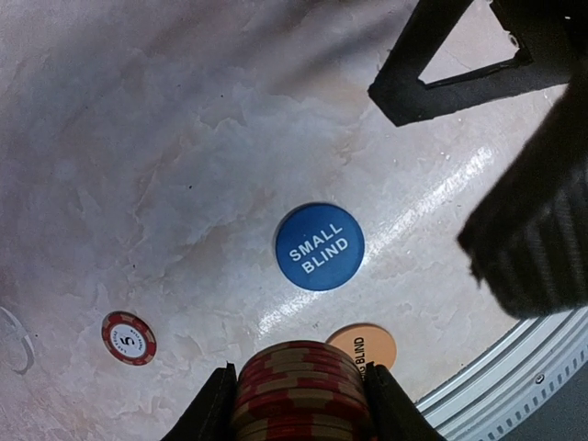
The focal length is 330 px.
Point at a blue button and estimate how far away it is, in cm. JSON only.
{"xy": [319, 241], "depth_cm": 17.3}
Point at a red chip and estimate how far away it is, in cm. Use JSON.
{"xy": [127, 337], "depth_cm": 18.2}
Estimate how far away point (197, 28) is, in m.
0.148
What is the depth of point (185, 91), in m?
0.155
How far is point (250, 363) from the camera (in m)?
0.086
